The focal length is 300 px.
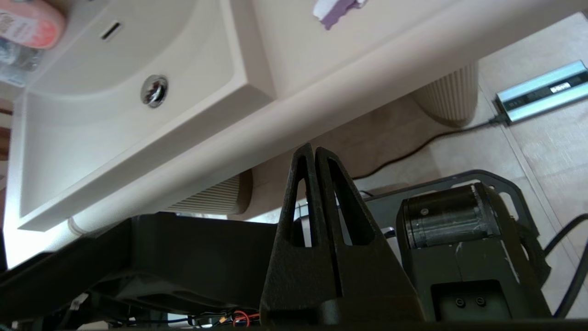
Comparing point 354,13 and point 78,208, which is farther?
point 78,208

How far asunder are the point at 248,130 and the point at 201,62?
0.220 metres

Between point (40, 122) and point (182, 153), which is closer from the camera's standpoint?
point (182, 153)

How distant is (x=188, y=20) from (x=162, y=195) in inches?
12.57

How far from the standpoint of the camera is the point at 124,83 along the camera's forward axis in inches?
25.53

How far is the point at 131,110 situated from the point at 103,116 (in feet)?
0.290

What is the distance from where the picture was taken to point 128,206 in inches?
19.30

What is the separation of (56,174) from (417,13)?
2.428 ft

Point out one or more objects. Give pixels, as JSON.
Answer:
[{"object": "towel", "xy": [334, 9]}]

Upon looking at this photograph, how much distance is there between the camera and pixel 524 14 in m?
0.258

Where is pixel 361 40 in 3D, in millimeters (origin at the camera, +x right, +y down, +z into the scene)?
(74, -140, 327)

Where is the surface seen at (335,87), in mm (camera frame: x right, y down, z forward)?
(45, -88, 329)

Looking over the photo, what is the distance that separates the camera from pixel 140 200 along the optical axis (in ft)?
1.567

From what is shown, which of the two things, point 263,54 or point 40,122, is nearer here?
point 263,54

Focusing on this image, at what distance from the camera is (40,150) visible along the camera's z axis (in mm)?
637

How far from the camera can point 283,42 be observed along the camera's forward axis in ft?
1.266

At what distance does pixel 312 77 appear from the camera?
1.169ft

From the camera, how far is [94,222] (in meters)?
0.531
